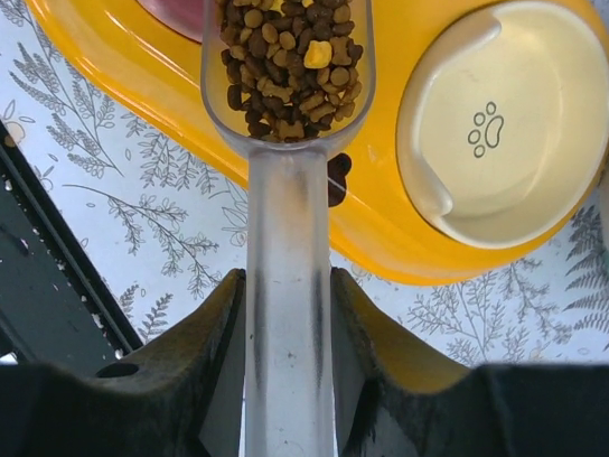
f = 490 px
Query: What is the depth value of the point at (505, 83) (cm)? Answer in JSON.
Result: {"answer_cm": 27.3}
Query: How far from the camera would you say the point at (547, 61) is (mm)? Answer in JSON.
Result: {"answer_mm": 274}
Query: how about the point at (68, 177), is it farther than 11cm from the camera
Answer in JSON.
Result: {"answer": true}
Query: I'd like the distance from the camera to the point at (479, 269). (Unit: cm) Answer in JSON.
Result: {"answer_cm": 28.8}
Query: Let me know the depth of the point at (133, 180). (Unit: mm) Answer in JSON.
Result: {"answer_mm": 255}
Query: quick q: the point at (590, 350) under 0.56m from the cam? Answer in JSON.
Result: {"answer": true}
